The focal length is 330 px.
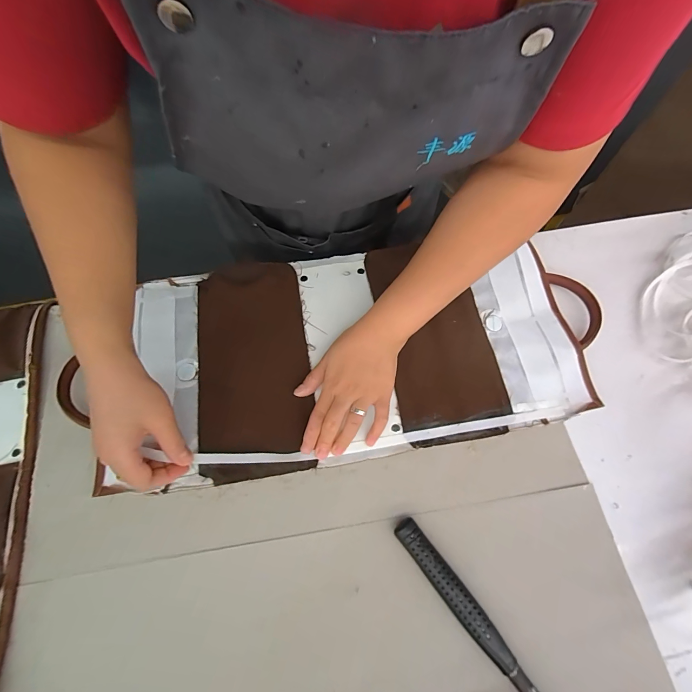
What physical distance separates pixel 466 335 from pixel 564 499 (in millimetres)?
191

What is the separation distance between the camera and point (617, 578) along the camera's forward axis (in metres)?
0.298

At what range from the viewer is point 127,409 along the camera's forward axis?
0.878 ft

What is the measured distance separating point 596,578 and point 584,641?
0.051 metres

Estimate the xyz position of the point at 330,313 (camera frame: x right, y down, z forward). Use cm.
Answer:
(-1.9, -4.0, 40.3)

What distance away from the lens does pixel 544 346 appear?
38.3cm

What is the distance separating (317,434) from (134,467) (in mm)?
157

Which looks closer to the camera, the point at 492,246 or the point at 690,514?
the point at 492,246

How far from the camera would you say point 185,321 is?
1.277 feet

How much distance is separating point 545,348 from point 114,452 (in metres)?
0.437

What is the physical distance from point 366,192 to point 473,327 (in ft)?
0.714

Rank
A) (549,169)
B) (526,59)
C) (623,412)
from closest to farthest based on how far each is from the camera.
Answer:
1. (526,59)
2. (549,169)
3. (623,412)

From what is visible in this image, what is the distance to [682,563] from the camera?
311 mm

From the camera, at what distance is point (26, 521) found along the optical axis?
12.29 inches

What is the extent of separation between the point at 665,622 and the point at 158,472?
462 millimetres

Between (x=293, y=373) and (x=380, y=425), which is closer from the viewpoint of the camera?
(x=380, y=425)

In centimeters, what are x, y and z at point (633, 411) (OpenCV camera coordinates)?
(32.2, 7.4, 37.2)

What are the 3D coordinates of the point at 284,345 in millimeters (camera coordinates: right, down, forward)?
(-72, 0, 385)

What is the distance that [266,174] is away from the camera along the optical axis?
0.233 metres

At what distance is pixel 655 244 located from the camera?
471 mm

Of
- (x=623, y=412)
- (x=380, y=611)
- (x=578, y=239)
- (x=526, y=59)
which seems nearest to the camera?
(x=526, y=59)

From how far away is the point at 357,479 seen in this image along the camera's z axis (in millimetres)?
333

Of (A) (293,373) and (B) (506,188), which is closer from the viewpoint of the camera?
(B) (506,188)
